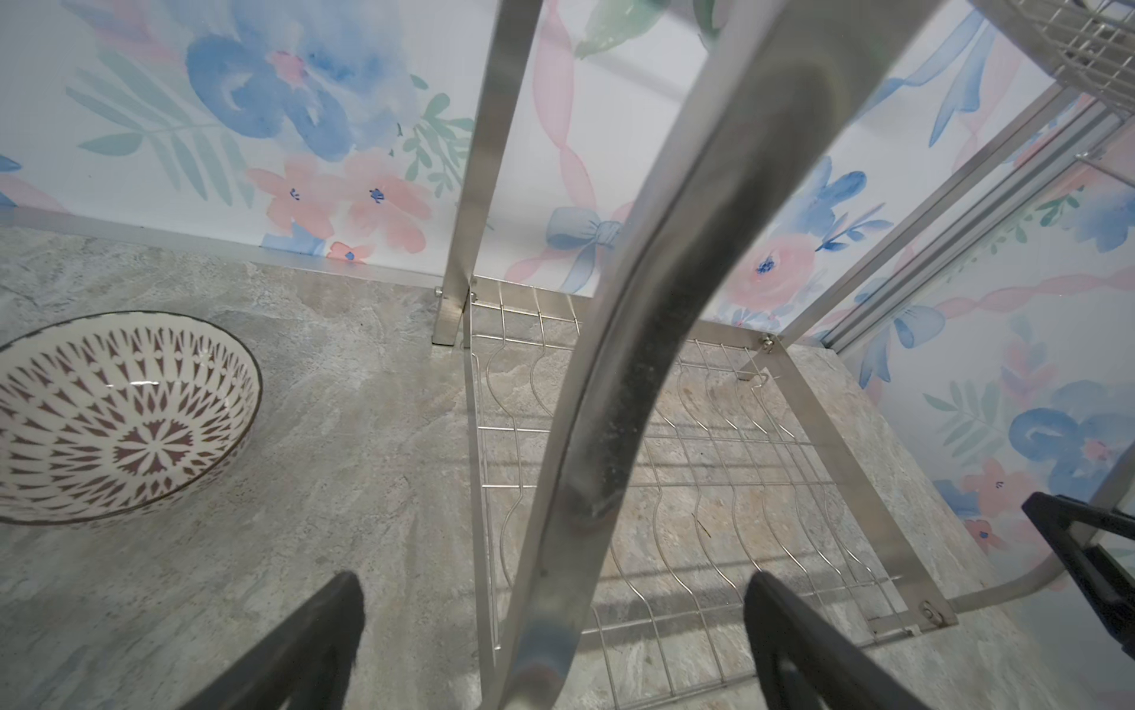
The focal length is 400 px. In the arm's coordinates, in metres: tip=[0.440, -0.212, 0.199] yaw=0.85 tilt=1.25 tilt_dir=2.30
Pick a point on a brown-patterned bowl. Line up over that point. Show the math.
Brown-patterned bowl: pixel (132, 390)
Where the gripper would land: (555, 593)
Offset right in the picture ~ -0.204 m
Offset up in the picture ~ 0.125 m
Picture right, in the arm's axes = (cos(yaw), sin(yaw)) = (cos(0.85), sin(0.85)) = (0.660, 0.751)
Picture up, in the arm's axes = (-sin(yaw), cos(yaw)) = (-0.751, 0.660)
Move = offset right * picture right + offset up * picture up = -0.204 * (0.660, 0.751) + 0.125 * (-0.751, 0.660) = (-0.229, -0.071) m
Goal = tip + move = (0.440, -0.212) + (-0.229, -0.071) = (0.211, -0.283) m
Length of the move = sqrt((-0.229)**2 + (-0.071)**2) = 0.240 m
Lined up already (within 0.02 m)? 0.240 >= 0.02, so no
